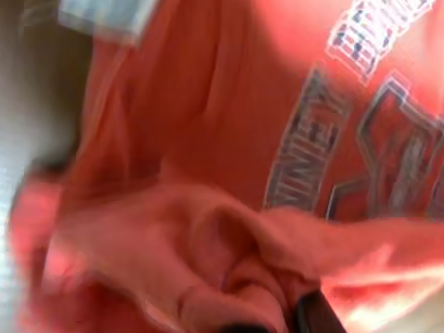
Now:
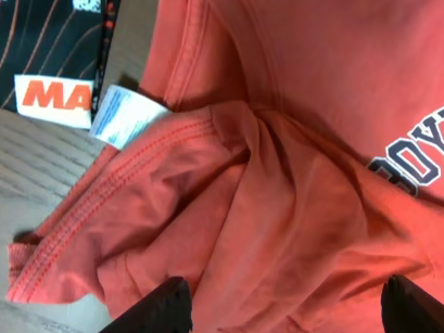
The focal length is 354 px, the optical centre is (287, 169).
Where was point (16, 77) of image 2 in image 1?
out of view
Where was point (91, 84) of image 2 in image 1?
out of view
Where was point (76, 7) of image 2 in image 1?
out of view
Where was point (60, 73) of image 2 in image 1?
out of view
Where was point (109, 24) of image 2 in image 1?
out of view
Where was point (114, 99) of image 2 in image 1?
out of view
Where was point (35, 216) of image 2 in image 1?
out of view
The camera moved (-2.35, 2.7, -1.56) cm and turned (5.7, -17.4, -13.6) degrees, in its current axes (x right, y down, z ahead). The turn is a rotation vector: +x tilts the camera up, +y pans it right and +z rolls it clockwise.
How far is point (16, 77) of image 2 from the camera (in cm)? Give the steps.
Match in image 1: out of view, so can't triangulate
Depth ≈ 15.6 cm
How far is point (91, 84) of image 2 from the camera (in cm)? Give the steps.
Match in image 1: out of view, so can't triangulate
Depth ≈ 17.0 cm
